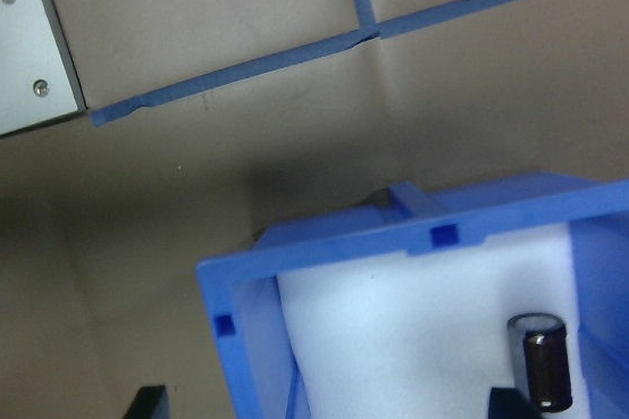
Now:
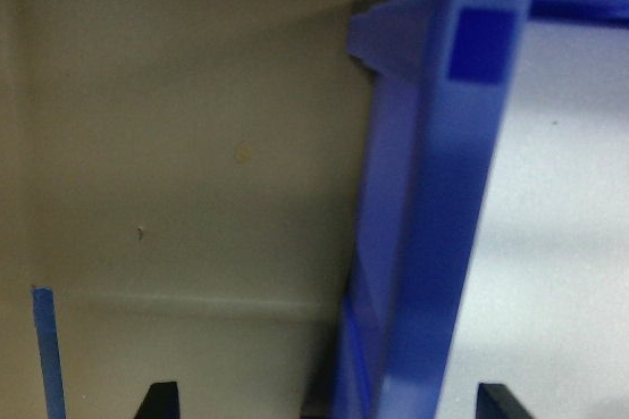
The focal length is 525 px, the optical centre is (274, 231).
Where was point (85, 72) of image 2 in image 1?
[116, 307]
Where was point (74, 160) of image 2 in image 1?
[121, 358]
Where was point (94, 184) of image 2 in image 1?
[136, 369]
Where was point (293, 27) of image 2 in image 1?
[222, 251]
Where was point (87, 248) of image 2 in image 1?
hidden
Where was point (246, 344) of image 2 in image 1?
out of view
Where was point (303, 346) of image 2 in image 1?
out of view
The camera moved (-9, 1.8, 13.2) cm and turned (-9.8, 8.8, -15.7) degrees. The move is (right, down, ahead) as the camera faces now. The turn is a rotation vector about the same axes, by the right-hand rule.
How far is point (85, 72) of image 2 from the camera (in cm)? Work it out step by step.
Same point in image 1: (116, 307)
Lens distortion: small
With the camera's turn undone = (116, 307) rotated by (9.8, -8.8, 15.7) degrees = (21, 160)
Parallax in y = 160 − 72 = 88 px
Pixels from centre = 160 − 231 = -71 px
Depth = (focal length × move down − pixels from centre × move ahead) / parallax = (525 × 1.8 − (-71) × 13.2) / 88 = (945 − (-937.2)) / 88 = 1882.2 / 88 = 21.4 cm
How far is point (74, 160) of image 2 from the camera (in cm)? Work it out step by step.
Same point in image 1: (121, 358)
Lens distortion: small
With the camera's turn undone = (121, 358) rotated by (9.8, -8.8, 15.7) degrees = (15, 213)
Parallax in x = 15 − 74 = -59 px
Pixels from centre = 15 − 274 = -259 px
Depth = (focal length × move right − pixels from centre × move ahead) / parallax = (525 × (-9) − (-259) × 13.2) / (-59) = (-4725 − (-3418.8)) / (-59) = -1306.2 / (-59) = 22.1 cm
